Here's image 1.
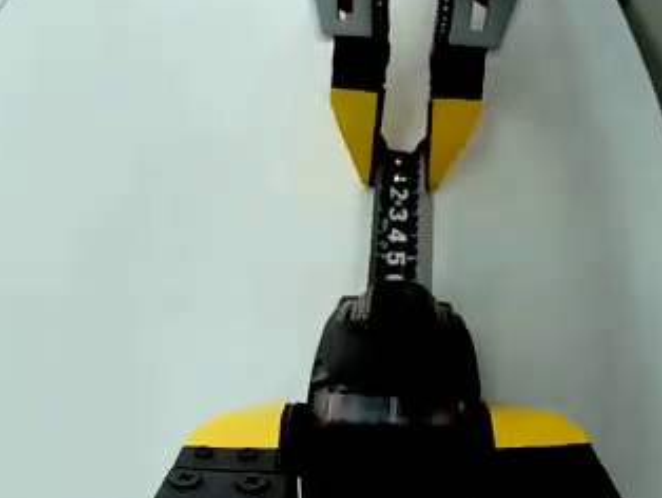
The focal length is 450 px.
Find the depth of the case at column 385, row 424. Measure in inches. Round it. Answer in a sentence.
The range from the camera to the case at column 385, row 424 is 4 inches.
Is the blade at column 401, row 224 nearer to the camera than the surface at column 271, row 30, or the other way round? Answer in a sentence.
Comparing the surface at column 271, row 30 with the blade at column 401, row 224, the nearer to the camera is the blade at column 401, row 224.
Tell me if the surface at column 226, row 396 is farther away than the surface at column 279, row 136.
No.
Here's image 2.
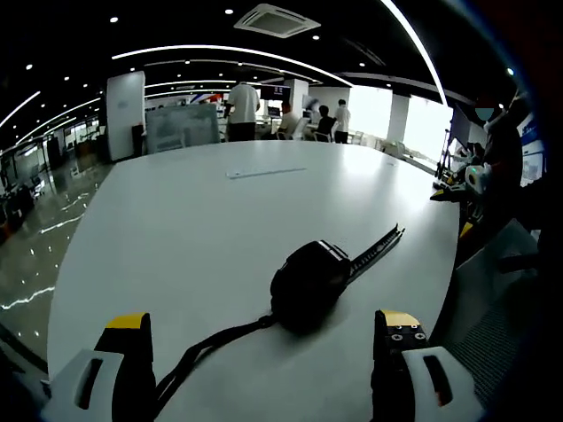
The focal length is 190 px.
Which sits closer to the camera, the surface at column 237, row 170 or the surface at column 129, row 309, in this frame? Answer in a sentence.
From the camera's viewpoint, the closer of the surface at column 237, row 170 and the surface at column 129, row 309 is the surface at column 129, row 309.
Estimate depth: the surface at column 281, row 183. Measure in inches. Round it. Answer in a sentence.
The distance between the camera and the surface at column 281, row 183 comes out to 19 inches.
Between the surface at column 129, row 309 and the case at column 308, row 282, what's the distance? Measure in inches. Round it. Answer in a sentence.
Between the surface at column 129, row 309 and the case at column 308, row 282, the distance is 9 inches.
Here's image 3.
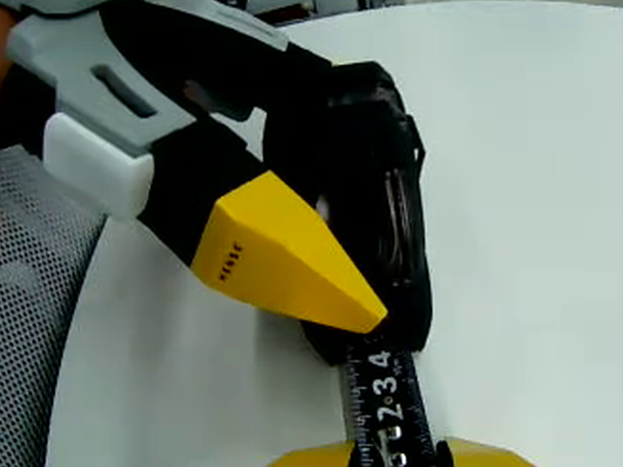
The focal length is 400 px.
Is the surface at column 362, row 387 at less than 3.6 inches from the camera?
No.
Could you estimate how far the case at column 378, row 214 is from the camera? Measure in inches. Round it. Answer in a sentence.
The depth of the case at column 378, row 214 is 4 inches.
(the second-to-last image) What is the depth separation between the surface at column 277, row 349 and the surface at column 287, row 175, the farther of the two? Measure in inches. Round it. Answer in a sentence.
With the surface at column 277, row 349 set to zero depth, the surface at column 287, row 175 sits at 16 inches.
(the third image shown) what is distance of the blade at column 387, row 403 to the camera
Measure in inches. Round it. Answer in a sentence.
From where the picture was taken, the blade at column 387, row 403 is about 5 inches away.
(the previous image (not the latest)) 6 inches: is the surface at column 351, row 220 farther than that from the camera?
Yes.
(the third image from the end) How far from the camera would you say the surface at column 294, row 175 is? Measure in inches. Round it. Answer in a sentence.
The camera sees the surface at column 294, row 175 at a depth of 8 inches.
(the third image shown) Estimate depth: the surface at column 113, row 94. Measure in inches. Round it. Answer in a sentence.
Relative to the camera, the surface at column 113, row 94 sits at a depth of 4 inches.
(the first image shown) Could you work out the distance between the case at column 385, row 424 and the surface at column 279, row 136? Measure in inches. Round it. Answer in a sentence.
The Euclidean distance from the case at column 385, row 424 to the surface at column 279, row 136 measures 7 inches.
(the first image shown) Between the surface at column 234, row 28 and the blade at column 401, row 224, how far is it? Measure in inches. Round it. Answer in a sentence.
As the crow flies, the blade at column 401, row 224 to the surface at column 234, row 28 is 7 inches.
